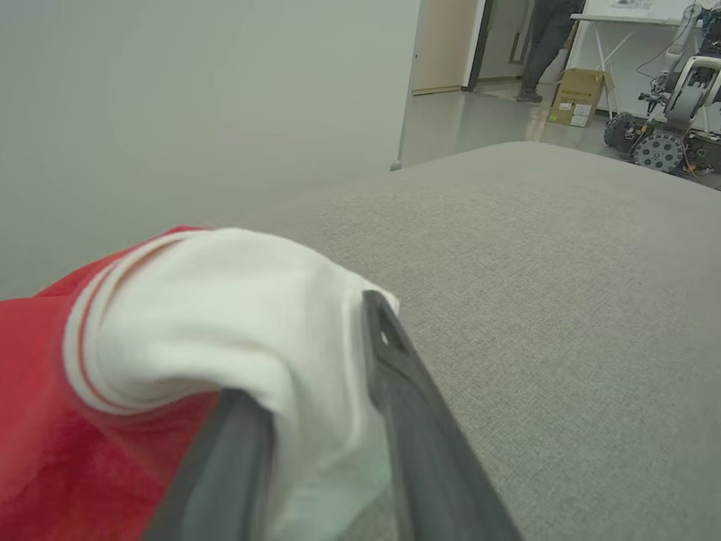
<question>Depth of the seat at <586, 264> from the viewer in inches?</question>
<answer>The seat at <586, 264> appears at a camera distance of 15.4 inches.</answer>
<question>Depth of the surface at <671, 445> from the viewer in inches?</question>
<answer>The surface at <671, 445> appears at a camera distance of 9.2 inches.</answer>
<question>Depth of the surface at <8, 244> from the viewer in inches?</question>
<answer>The surface at <8, 244> appears at a camera distance of 18.3 inches.</answer>
<question>Depth of the surface at <561, 136> from the viewer in inches?</question>
<answer>The surface at <561, 136> appears at a camera distance of 104.9 inches.</answer>
<question>Depth of the surface at <369, 247> from the viewer in inches?</question>
<answer>The surface at <369, 247> appears at a camera distance of 14.6 inches.</answer>
<question>Depth of the surface at <707, 432> from the viewer in inches?</question>
<answer>The surface at <707, 432> appears at a camera distance of 9.6 inches.</answer>
